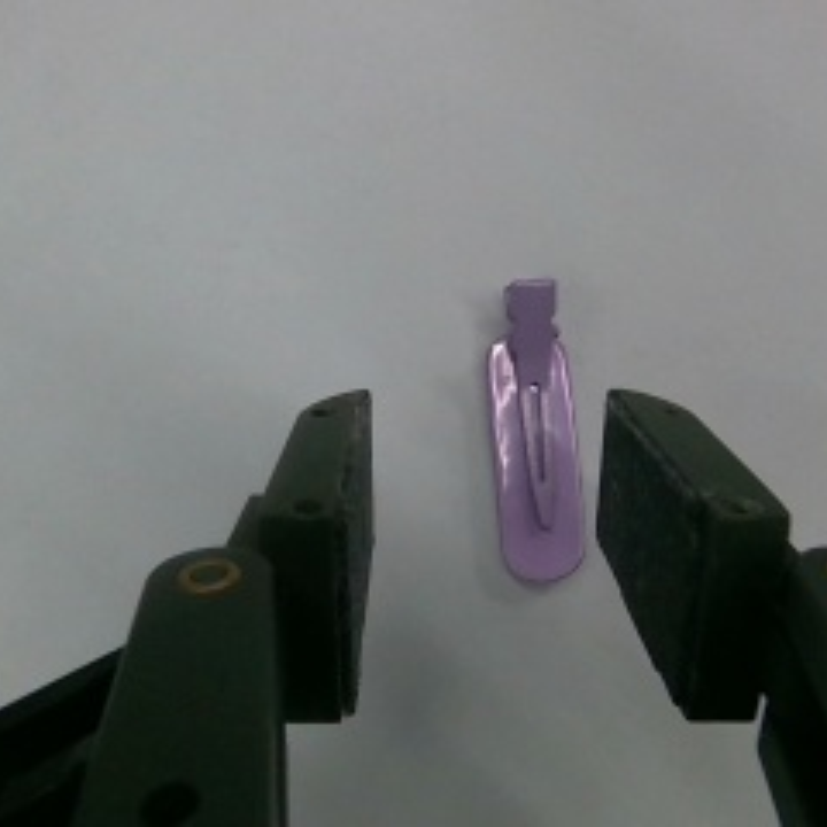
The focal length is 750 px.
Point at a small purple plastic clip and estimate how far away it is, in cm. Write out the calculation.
Position in the image: (535, 435)
Edges: (523, 280), (546, 579)
Size in the image = sqrt((546 - 523)^2 + (579 - 280)^2) = 300 px
Actual size ≈ 5.4 cm
Depth = focal length * actual size / size in the image = 750 * 5.4 / 300 = 13.5 cm
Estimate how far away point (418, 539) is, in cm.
13.7
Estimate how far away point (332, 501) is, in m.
0.076
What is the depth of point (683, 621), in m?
0.076
